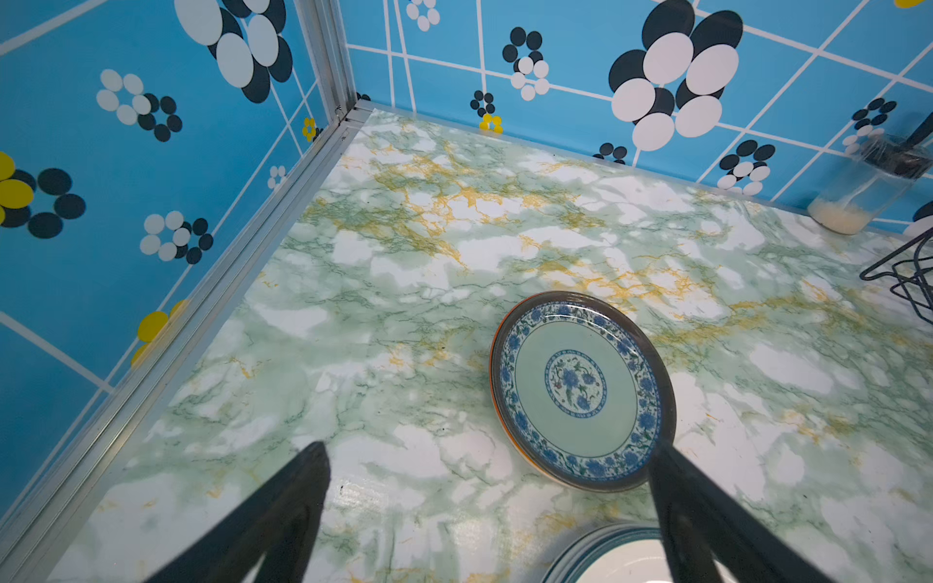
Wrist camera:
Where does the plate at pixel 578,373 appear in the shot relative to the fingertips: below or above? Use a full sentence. The plate at pixel 578,373 appears above the fingertips in the shot.
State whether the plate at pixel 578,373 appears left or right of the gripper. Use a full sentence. Aligning the TCP with the plate at pixel 578,373 requires a shift to the right.
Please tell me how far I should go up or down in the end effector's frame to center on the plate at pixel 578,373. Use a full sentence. The TCP, moving up or down in the gripper frame to center on the plate at pixel 578,373, needs to go 4.3 in down.
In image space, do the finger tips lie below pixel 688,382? Yes.
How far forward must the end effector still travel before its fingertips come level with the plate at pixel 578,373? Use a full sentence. The along-axis distance from the fingertips to the plate at pixel 578,373 works out to 6.0 in.
